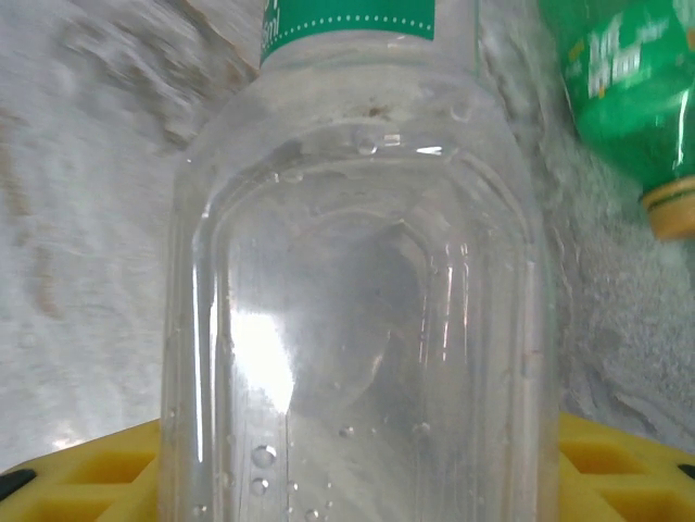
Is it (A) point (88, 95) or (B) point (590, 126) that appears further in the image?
(A) point (88, 95)

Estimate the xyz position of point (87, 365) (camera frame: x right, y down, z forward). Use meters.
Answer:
(-0.113, 0.045, 0.182)

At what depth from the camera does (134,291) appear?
0.628 ft

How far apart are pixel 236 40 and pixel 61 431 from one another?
0.207 m

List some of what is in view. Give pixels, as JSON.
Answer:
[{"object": "clear plastic bottle", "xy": [358, 272]}]

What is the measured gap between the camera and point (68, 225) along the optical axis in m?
0.199

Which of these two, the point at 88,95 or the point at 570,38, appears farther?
the point at 88,95

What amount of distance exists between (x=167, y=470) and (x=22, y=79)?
9.67 inches

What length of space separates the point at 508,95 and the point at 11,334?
10.51 inches

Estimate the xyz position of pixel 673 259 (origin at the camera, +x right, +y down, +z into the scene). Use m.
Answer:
(0.157, -0.001, 0.203)

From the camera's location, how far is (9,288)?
190 millimetres

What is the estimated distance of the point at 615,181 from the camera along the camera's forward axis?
214mm

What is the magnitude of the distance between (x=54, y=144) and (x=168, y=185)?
6.4 cm

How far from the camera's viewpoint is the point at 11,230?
19.8cm

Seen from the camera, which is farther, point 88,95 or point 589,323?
point 88,95

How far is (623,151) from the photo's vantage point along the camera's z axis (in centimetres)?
18.5

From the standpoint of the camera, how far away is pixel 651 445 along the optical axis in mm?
68

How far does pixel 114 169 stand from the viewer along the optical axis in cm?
20.7
